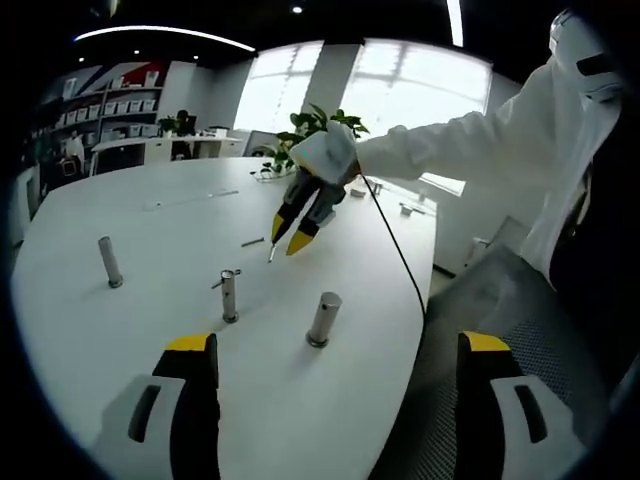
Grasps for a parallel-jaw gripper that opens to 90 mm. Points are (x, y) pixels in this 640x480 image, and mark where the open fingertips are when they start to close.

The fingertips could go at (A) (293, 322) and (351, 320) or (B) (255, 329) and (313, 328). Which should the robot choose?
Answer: A

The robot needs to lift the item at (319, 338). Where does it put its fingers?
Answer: [[295, 320], [350, 320]]

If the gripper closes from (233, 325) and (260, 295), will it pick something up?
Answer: No

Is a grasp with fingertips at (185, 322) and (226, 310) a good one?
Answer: No

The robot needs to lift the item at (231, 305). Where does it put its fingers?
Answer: [[215, 290], [241, 304]]

